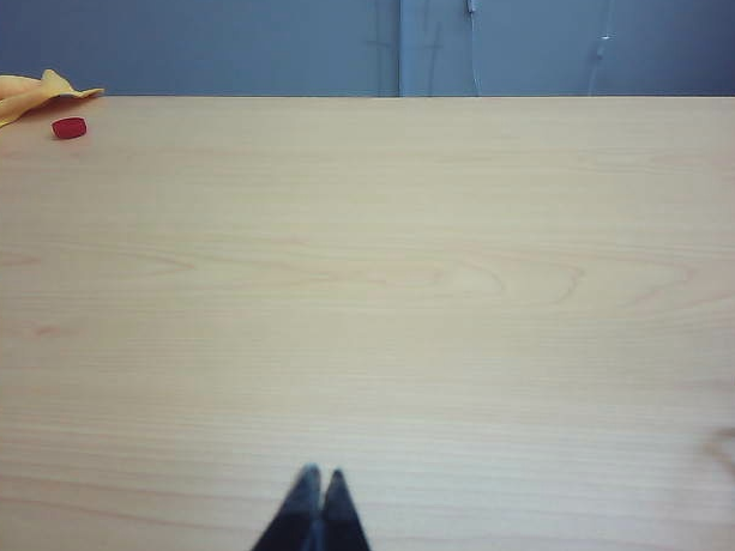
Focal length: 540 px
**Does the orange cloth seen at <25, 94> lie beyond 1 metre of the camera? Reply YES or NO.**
NO

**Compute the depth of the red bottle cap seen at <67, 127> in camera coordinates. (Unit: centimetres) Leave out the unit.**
59.3

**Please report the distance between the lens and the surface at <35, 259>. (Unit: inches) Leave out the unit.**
15.7

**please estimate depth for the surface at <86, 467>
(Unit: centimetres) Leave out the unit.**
25.2

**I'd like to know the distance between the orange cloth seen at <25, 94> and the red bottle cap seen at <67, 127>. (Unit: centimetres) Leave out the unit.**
10.4

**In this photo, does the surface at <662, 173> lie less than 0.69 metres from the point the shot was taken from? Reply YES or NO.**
YES

